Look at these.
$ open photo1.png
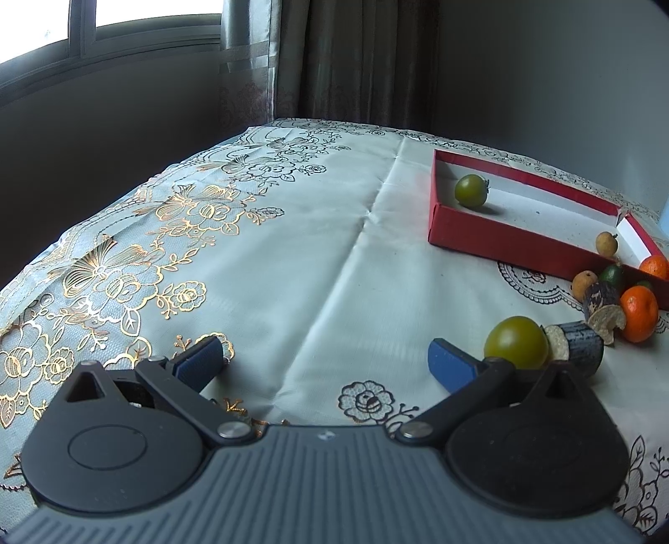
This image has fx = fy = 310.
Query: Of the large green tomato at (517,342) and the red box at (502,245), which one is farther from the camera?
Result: the red box
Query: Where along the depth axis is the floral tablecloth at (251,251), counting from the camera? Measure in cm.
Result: 22 cm
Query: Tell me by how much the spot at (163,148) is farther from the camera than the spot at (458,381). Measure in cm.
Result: 55 cm
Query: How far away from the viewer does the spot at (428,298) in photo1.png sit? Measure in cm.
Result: 19 cm
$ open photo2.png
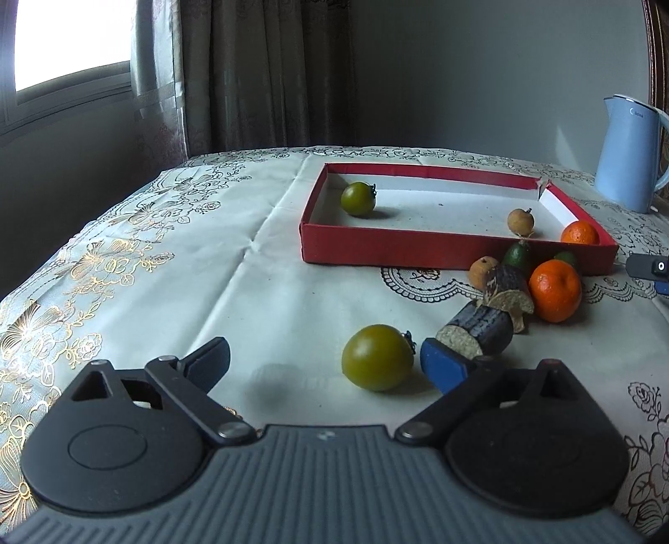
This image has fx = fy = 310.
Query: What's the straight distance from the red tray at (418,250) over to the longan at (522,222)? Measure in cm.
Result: 14 cm
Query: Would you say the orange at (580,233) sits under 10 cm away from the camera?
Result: no
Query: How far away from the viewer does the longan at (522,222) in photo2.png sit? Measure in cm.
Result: 27 cm
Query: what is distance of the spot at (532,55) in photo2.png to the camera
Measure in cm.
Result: 74 cm
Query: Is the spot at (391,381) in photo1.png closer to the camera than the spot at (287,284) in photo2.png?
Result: yes
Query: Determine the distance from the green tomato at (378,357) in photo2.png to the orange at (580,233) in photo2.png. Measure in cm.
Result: 24 cm
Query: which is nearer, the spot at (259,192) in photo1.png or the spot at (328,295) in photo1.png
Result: the spot at (328,295) in photo1.png
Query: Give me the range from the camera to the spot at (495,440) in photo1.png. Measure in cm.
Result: 5 cm
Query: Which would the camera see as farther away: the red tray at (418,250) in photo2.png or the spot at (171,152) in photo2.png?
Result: the spot at (171,152) in photo2.png
